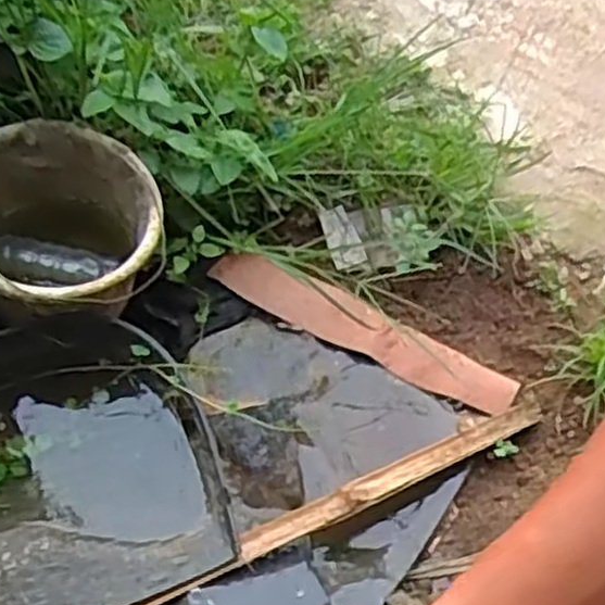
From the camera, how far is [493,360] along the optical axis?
1.250 meters

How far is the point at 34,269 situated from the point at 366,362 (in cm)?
48.4

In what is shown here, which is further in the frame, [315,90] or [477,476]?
[315,90]

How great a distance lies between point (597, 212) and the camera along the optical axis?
1398 mm

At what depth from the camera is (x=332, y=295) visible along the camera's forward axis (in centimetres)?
119.6

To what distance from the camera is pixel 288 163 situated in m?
1.271

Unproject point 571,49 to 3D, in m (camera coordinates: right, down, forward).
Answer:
(0.514, -0.481, 1.633)

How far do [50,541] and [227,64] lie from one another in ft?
2.614

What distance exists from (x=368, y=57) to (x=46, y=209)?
672 mm

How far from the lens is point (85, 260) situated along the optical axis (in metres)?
1.155

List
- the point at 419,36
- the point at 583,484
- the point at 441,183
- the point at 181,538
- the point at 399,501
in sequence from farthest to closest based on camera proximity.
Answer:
the point at 419,36 → the point at 441,183 → the point at 399,501 → the point at 181,538 → the point at 583,484

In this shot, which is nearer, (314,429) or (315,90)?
(314,429)

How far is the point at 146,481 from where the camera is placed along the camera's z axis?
1063 millimetres

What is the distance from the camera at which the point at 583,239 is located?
137.1 centimetres

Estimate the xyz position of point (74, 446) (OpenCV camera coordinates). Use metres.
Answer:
(-0.289, 0.183, 1.063)

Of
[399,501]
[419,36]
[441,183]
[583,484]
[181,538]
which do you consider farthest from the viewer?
[419,36]

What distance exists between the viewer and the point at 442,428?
1.182 metres

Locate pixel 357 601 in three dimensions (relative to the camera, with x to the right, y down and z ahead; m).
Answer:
(0.067, 0.364, 1.010)

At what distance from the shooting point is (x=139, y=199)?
3.666 feet

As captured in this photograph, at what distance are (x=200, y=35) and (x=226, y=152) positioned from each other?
34.9 centimetres

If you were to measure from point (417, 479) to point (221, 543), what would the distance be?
0.892 ft

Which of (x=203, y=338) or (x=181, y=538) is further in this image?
(x=203, y=338)

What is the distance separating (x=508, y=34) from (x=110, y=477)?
114.0cm
